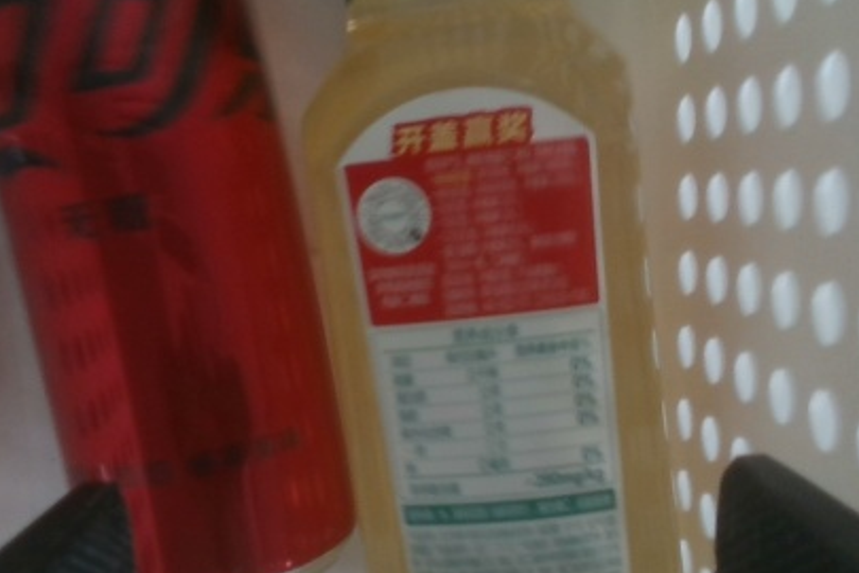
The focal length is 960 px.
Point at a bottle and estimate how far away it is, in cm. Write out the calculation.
Location: (474, 151)
Edges: (327, 319), (645, 283)
Size in pixels = sqrt((645 - 327)^2 + (319 - 283)^2) = 320 px
Real size: about 5.6 cm
Depth = focal length * real size / size in pixels = 960 * 5.6 / 320 = 16.8 cm
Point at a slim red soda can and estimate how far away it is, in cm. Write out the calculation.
Location: (143, 181)
Edges: (23, 275), (296, 206)
Size in pixels = sqrt((296 - 23)^2 + (275 - 206)^2) = 282 px
Real size: about 5.3 cm
Depth = focal length * real size / size in pixels = 960 * 5.3 / 282 = 18.0 cm
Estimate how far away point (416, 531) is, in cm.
16.9
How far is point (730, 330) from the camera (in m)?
0.176
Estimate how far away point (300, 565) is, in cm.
18.3
